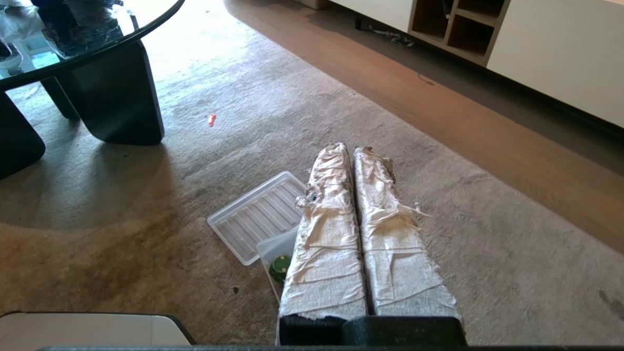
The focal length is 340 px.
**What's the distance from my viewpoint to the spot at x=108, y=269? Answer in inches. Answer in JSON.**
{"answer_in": 31.8}

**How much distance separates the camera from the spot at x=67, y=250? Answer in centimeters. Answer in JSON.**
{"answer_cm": 84.5}

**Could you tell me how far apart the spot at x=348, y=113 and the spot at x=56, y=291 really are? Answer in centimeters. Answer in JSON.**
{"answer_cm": 96.9}

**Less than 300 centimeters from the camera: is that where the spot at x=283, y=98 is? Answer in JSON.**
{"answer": true}

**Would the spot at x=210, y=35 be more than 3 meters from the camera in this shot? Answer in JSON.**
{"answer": false}

